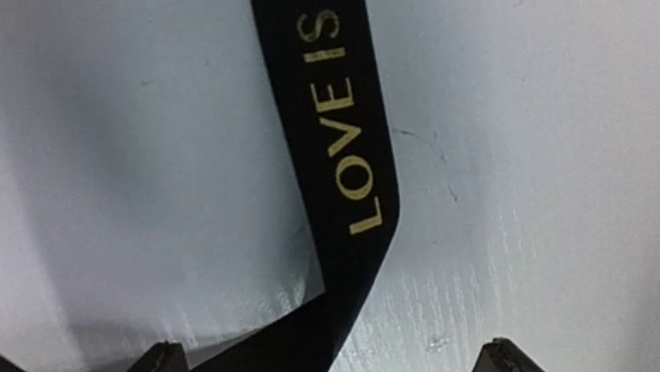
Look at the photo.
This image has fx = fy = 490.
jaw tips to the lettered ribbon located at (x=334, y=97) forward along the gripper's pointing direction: 4.0 centimeters
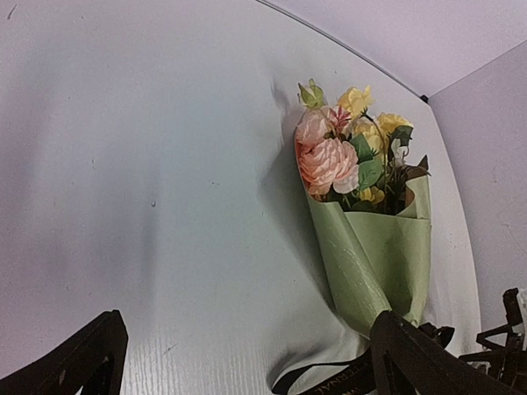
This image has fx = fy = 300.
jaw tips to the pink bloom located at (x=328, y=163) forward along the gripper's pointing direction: 21.1 centimeters
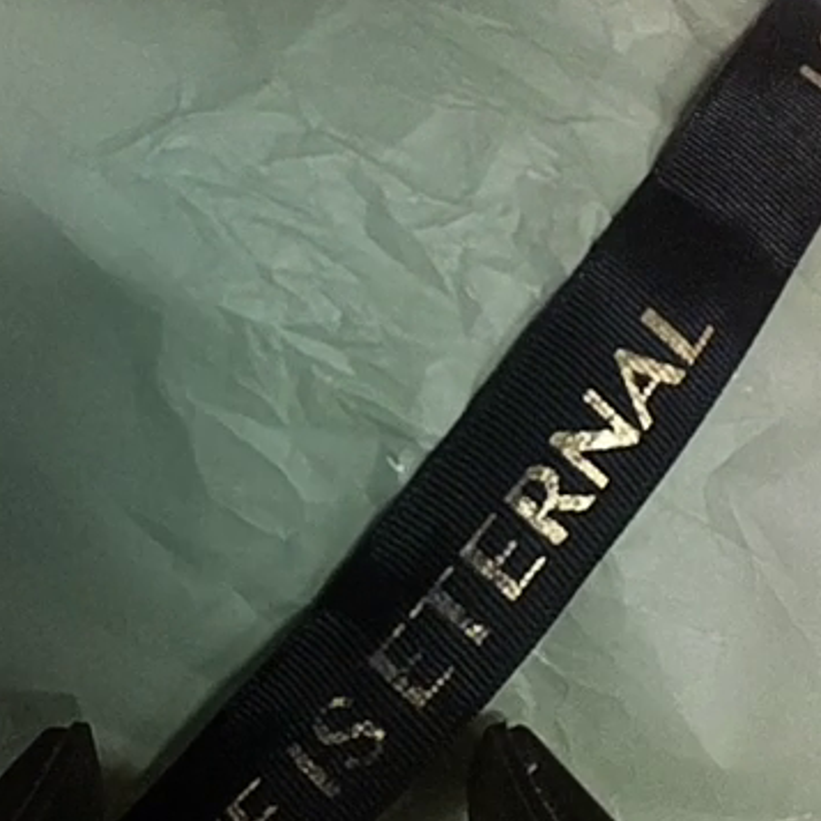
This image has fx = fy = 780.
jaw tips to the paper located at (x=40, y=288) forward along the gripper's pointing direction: 2.9 centimeters
